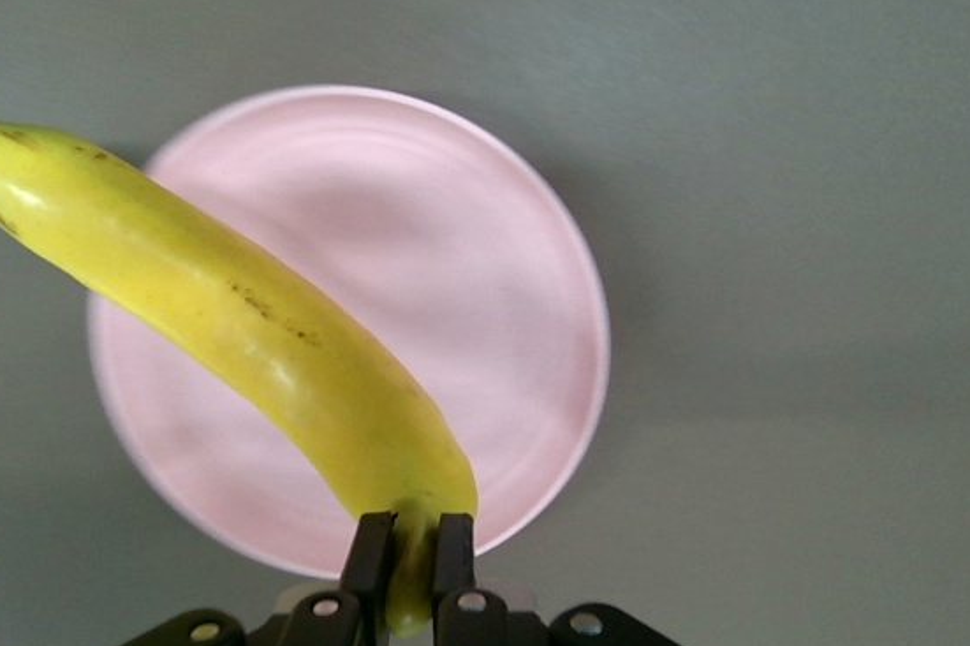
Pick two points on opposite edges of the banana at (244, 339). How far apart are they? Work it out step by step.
Actual size ≈ 14.4 cm
Endpoints: (35, 126), (430, 528)
Size in the image = √((430 − 35)² + (528 − 126)²) = 564 px
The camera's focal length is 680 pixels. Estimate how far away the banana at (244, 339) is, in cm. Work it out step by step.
Depth = focal length × actual size ÷ size in the image = 680 × 14.4 ÷ 564 = 17.4 cm
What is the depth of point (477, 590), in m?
0.122
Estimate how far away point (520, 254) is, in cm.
26.2
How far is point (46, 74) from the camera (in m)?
0.265
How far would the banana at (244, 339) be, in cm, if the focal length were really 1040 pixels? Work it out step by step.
Depth = focal length × actual size ÷ size in the image = 1040 × 14.4 ÷ 564 = 26.6 cm
